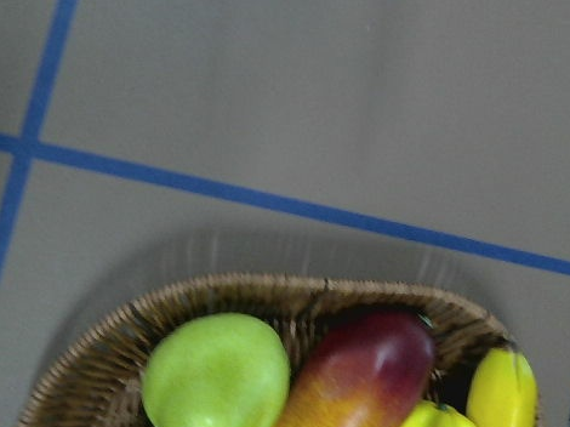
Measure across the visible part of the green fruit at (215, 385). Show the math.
Physical span ≈ 7.7 cm
Edges: (150, 420), (284, 349)
Apparent span = √((284 - 150)² + (420 - 349)²) = 152 px
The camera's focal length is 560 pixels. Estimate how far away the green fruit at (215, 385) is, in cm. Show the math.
Depth = focal length × physical span / apparent span = 560 × 7.7 / 152 = 28.4 cm
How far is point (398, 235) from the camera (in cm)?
36.9
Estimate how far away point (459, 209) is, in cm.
38.0
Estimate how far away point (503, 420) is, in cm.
32.2
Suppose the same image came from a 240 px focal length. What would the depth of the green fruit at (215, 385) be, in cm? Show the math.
Depth = focal length × physical span / apparent span = 240 × 7.7 / 152 = 12.2 cm
